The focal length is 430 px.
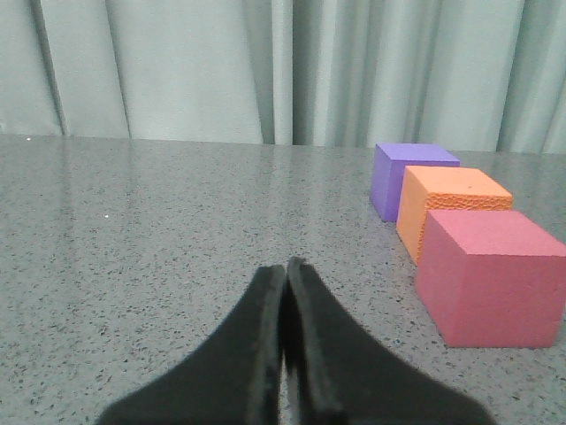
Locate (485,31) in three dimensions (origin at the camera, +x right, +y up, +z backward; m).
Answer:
(0.275, 0.220, -0.598)

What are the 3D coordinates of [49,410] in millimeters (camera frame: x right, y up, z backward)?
(-104, -97, -194)

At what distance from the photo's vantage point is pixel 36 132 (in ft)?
2.097

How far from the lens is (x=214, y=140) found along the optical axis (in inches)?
25.66

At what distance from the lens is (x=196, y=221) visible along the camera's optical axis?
1.259ft

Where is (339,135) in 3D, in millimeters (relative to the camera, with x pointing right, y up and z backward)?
(86, 89, -670)

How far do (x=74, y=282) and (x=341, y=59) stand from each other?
467 millimetres

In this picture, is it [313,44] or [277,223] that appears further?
[313,44]

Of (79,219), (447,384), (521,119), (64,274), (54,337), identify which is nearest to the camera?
(447,384)

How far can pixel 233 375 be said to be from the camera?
6.5cm

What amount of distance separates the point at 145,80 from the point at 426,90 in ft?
1.360

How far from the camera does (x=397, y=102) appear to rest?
63.2 centimetres

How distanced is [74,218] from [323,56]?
39.6cm

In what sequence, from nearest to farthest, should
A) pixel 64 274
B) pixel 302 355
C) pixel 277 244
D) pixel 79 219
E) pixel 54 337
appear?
pixel 302 355
pixel 54 337
pixel 64 274
pixel 277 244
pixel 79 219

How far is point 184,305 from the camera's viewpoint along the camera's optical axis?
26.8cm

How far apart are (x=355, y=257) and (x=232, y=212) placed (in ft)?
0.420

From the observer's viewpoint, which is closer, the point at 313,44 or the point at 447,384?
the point at 447,384

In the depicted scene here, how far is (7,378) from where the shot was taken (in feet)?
0.688

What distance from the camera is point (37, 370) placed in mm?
216

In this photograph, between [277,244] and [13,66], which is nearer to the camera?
[277,244]

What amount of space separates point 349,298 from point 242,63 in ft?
1.401

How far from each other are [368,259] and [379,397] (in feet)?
0.910

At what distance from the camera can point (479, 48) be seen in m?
0.607
